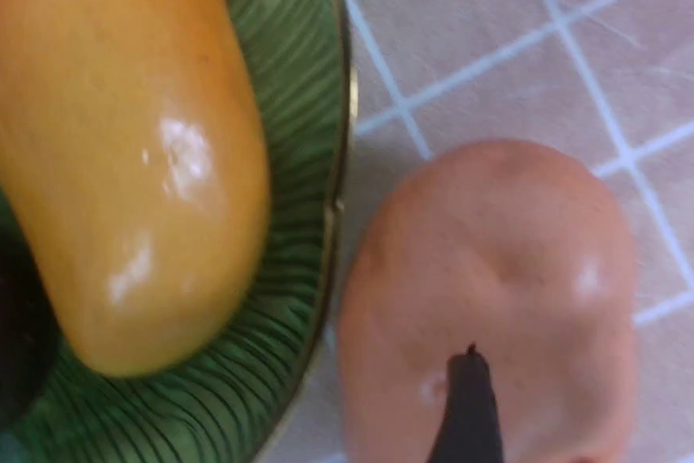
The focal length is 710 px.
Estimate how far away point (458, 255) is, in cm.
14.8
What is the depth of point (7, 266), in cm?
18.2
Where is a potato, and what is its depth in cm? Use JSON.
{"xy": [510, 254], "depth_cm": 14.6}
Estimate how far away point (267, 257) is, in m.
0.19
